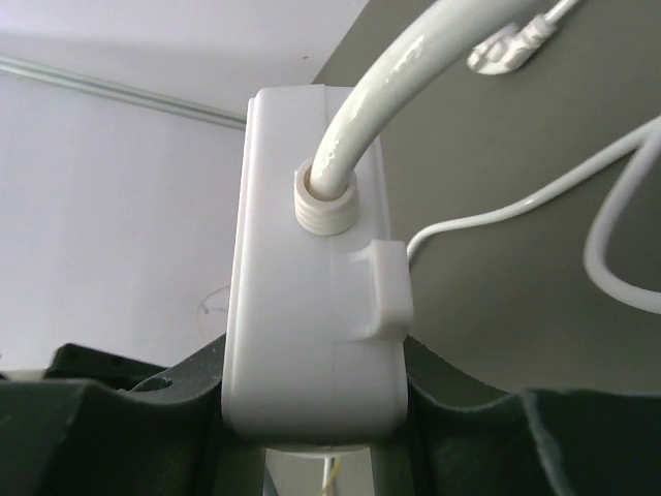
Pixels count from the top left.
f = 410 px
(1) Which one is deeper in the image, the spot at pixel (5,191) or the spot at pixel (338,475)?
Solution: the spot at pixel (5,191)
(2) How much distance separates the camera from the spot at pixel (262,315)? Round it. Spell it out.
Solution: seven centimetres
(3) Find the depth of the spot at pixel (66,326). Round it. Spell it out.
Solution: eighty-eight centimetres
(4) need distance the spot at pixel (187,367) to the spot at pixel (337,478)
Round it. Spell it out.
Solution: thirty-nine centimetres
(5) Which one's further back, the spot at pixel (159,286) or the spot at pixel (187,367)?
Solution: the spot at pixel (159,286)
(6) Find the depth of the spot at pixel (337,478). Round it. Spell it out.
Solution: forty-one centimetres
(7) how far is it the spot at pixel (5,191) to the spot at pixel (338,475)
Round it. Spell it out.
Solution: ninety centimetres
